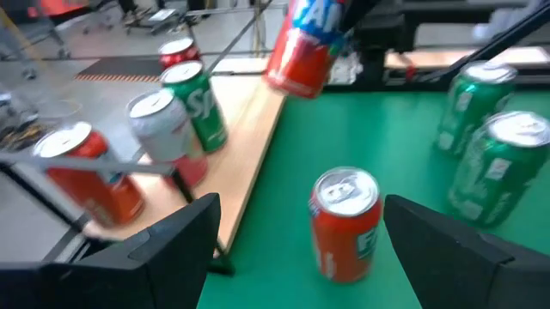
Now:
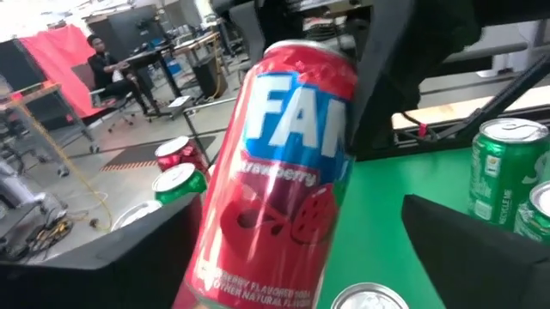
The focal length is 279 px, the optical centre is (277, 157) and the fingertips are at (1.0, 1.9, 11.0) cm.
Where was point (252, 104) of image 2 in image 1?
[299, 2]
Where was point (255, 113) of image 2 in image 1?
[299, 7]
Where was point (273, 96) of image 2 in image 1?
out of view
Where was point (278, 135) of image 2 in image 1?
[306, 19]
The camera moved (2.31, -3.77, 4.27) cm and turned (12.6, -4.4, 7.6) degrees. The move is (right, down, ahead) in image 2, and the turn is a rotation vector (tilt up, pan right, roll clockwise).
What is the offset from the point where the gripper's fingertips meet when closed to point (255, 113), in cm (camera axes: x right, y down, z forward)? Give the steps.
Match in image 1: (299, 7)
Lens distortion: small
Corrected for the turn = (299, 7) rotated by (-12.6, 4.4, -7.6) degrees = (303, 75)
Shift in x = 303 - 255 = 48 px
Pixels from centre = 303 - 277 = 26 px
Depth = (focal length × move right - pixels from centre × move ahead) / shift = (279 × 2.31 - 26 × 4.27) / 48 = (644.49 - 111.02) / 48 = 533.47 / 48 = 11.1 cm
Right of the camera = (x - centre x) × depth / focal length = (255 - 277) × 11.1 / 279 = -0.9 cm
Down from the camera = (y - centre y) × depth / focal length = (113 - 157) × 11.1 / 279 = -1.8 cm
From the fingertips = (right, down, depth) - fingertips = (-0.9, -1.8, 11.1) - (1.0, 1.9, 11.0) = (-1.9, -3.7, 0.1) cm
Between the fingers? no
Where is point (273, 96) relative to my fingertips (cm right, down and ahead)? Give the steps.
Match in image 1: out of view, so can't triangulate
Depth ≈ 11.6 cm
Right of the camera = (x - centre x) × depth / focal length = (273 - 277) × 11.6 / 279 = -0.2 cm
Down from the camera = (y - centre y) × depth / focal length = (96 - 157) × 11.6 / 279 = -2.5 cm
From the fingertips = (right, down, depth) - fingertips = (-0.2, -2.5, 11.6) - (1.0, 1.9, 11.0) = (-1.2, -4.4, 0.6) cm
Between the fingers? no
